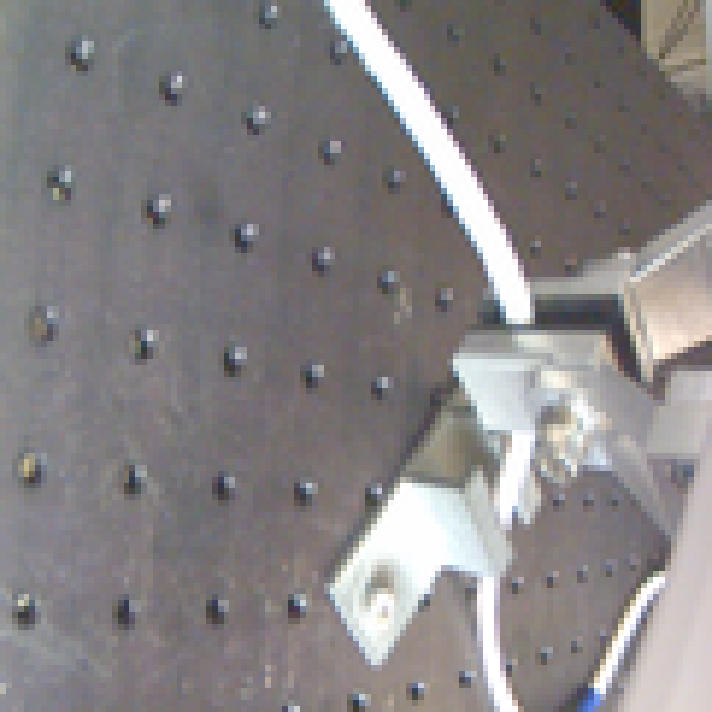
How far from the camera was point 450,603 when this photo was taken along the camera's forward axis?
207 mm

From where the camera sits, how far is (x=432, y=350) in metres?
0.203

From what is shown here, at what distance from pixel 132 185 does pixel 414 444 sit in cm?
10.6

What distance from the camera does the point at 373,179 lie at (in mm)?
189

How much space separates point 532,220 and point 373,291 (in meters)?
0.086

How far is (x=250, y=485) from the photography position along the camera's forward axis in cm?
16.1

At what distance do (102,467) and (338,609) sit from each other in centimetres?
7.7

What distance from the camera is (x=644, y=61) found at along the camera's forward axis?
0.311m

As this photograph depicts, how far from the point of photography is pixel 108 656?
0.447ft

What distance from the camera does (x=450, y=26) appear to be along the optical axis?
21.3 centimetres

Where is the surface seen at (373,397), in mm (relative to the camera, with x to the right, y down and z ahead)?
(5, 9, 188)

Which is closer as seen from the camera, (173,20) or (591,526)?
(173,20)

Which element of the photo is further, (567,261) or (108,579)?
(567,261)

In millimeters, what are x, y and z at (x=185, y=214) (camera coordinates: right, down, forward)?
(-43, -27, 151)

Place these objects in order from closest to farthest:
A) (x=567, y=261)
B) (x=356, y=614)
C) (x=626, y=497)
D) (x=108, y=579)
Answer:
1. (x=108, y=579)
2. (x=356, y=614)
3. (x=567, y=261)
4. (x=626, y=497)

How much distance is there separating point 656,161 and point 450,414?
20.1 cm

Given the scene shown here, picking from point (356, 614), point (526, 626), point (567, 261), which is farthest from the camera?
point (567, 261)

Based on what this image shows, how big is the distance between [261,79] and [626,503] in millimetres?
230

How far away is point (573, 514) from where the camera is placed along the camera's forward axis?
25.5cm

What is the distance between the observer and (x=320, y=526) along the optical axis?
6.89 inches

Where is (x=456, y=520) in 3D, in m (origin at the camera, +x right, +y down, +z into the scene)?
(0.030, 0.037, 0.180)

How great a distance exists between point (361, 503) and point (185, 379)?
0.063m

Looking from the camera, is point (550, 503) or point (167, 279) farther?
point (550, 503)
